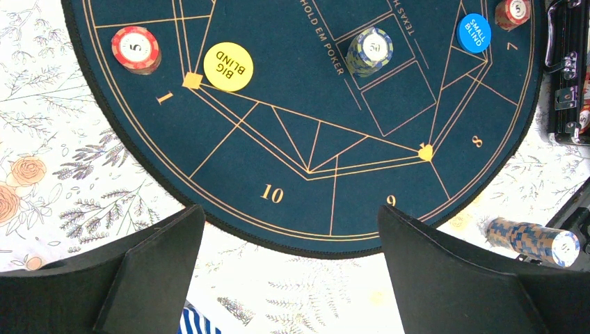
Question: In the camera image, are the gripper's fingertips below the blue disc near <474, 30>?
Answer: Yep.

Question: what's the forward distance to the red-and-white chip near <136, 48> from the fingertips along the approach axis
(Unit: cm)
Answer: 18.5 centimeters.

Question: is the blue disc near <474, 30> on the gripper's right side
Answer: Yep.

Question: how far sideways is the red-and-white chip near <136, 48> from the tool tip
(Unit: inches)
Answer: 5.9 inches to the left.

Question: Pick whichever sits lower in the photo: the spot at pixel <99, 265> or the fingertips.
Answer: The spot at pixel <99, 265>.

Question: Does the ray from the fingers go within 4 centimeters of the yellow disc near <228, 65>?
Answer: Nope.

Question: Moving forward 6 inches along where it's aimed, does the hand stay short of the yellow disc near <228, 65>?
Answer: Yep.

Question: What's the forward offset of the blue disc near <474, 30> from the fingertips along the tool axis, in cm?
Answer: 30.5 centimeters.

